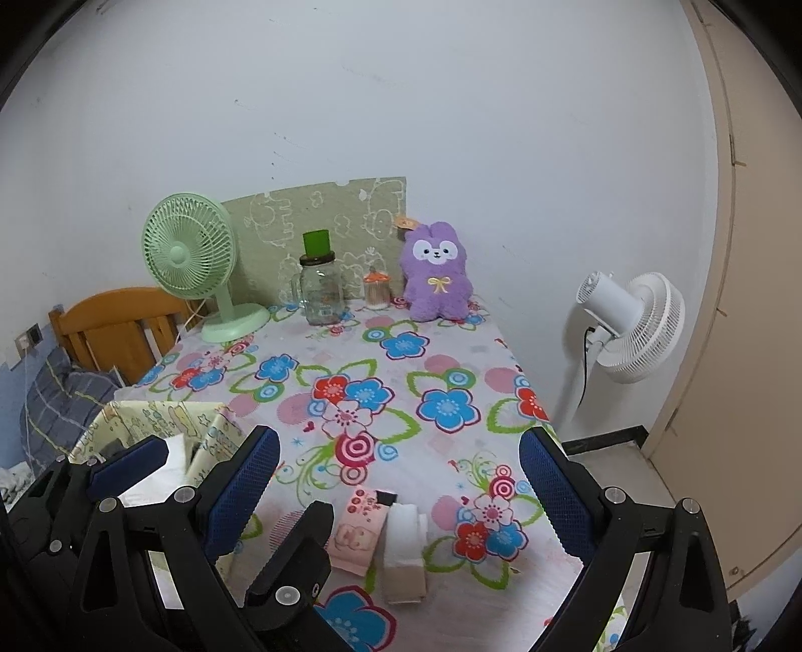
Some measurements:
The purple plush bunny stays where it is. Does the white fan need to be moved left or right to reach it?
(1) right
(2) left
2
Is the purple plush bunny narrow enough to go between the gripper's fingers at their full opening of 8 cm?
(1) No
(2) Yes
1
